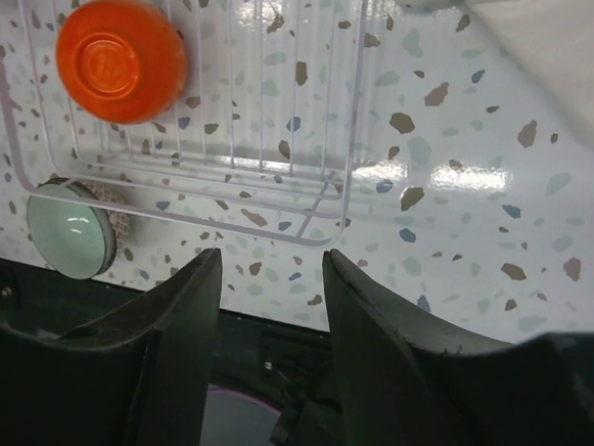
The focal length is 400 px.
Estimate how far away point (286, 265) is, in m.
0.430
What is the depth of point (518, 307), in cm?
35.5
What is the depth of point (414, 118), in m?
0.335
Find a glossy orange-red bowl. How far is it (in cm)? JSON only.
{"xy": [120, 51], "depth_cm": 31.2}
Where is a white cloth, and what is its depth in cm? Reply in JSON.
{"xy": [534, 0], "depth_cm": 24.0}
